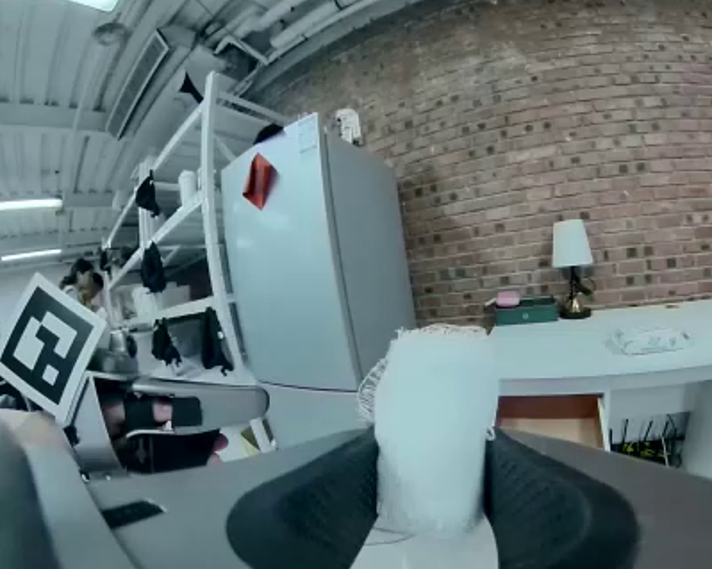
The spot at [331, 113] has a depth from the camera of 63.0in.
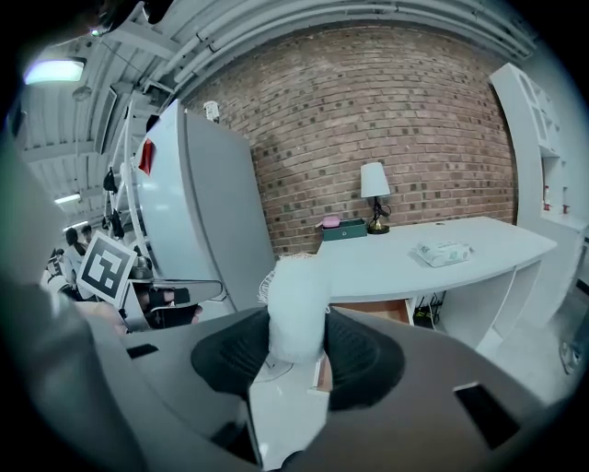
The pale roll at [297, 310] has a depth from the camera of 3.4in.
